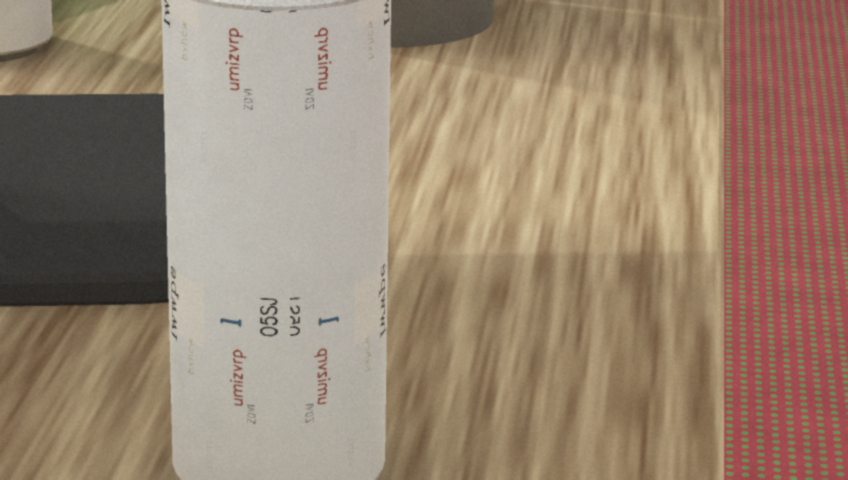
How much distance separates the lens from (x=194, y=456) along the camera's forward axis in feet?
1.895

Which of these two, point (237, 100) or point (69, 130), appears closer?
point (237, 100)

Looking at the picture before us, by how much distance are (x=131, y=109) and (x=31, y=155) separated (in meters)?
0.056

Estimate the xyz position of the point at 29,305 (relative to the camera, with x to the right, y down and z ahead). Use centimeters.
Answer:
(-11.5, 1.9, 69.5)

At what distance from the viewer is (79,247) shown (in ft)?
2.336

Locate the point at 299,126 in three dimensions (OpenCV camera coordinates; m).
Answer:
(-0.028, -0.026, 0.538)

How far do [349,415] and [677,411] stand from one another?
108mm

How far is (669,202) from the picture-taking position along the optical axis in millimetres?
784

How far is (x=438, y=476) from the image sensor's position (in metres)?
0.601

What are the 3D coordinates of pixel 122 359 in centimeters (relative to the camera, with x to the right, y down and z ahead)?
(-8.4, 3.3, 66.2)

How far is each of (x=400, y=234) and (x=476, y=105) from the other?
0.433ft

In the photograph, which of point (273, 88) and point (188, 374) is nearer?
point (273, 88)

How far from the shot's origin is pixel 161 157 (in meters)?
0.786

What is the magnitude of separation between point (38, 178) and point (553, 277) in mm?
172

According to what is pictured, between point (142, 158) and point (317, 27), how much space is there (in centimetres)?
26.4

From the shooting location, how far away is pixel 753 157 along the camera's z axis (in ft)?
10.763

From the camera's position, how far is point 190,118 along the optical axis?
1.787 ft

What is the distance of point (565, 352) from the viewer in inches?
26.46

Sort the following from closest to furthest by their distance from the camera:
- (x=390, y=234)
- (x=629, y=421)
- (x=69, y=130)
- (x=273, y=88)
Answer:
1. (x=273, y=88)
2. (x=629, y=421)
3. (x=390, y=234)
4. (x=69, y=130)

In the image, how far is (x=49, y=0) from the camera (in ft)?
3.025

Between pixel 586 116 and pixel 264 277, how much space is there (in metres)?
0.332

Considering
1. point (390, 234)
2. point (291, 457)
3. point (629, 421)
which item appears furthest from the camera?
point (390, 234)

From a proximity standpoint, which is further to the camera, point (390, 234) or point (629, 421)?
point (390, 234)
